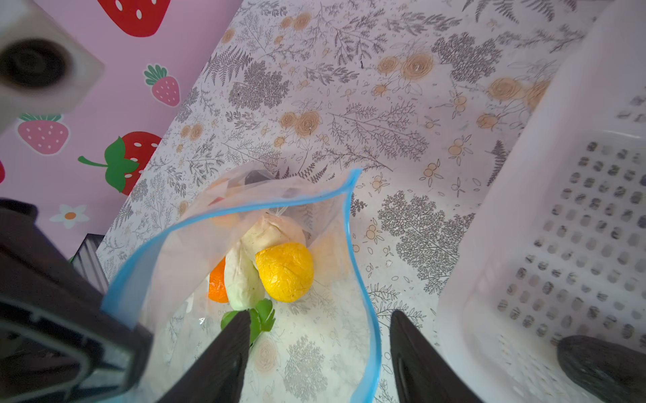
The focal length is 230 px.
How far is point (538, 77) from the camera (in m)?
0.246
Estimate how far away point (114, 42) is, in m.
0.471
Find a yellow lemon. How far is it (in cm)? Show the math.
Pixel: (286, 263)
Edge pixels: (261, 280), (312, 266)
Span in the image = sqrt((312 - 261)^2 + (280 - 266)^2) = 53 px
Actual span: about 5.2 cm
Depth = focal length * actual span / span in the image = 230 * 5.2 / 53 = 22.6 cm
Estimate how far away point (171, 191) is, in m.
0.478
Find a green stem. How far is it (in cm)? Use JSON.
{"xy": [84, 160], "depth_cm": 51.2}
